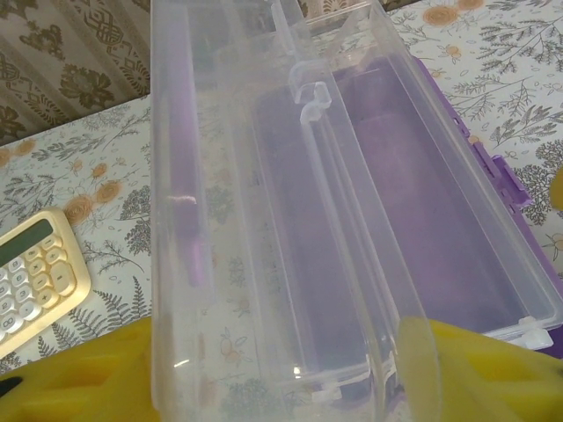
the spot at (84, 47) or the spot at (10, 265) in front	The spot at (10, 265)
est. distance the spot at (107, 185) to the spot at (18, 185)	13.5 centimeters
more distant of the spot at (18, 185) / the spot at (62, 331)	The spot at (18, 185)
